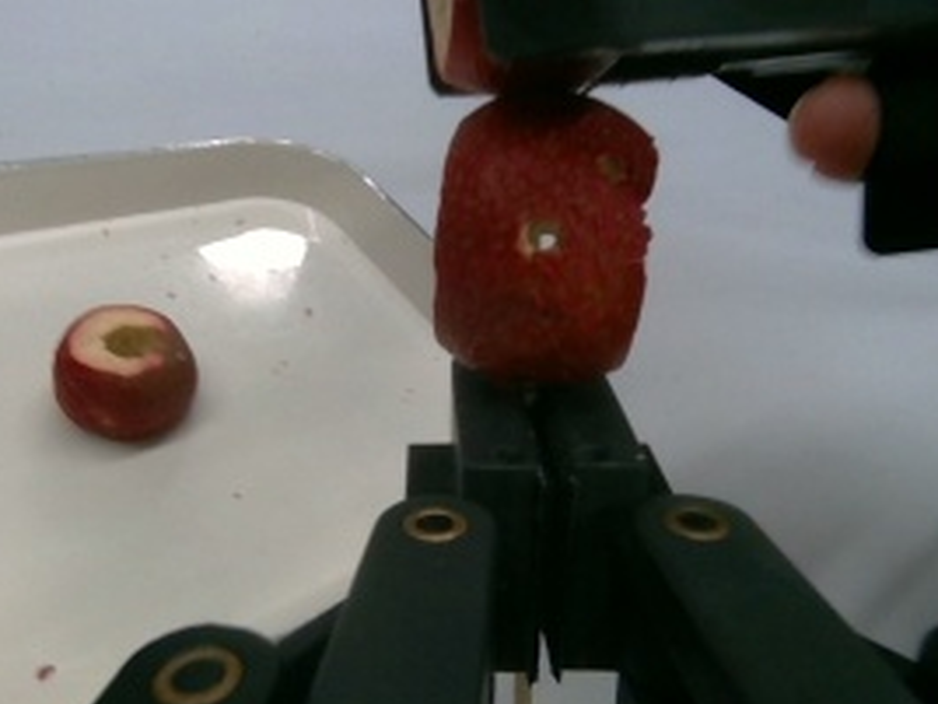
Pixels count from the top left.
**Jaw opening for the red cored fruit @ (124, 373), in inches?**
1.1 in

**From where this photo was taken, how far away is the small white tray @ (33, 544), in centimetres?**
14.1 cm

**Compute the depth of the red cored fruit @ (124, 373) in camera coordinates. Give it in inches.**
6.1 in

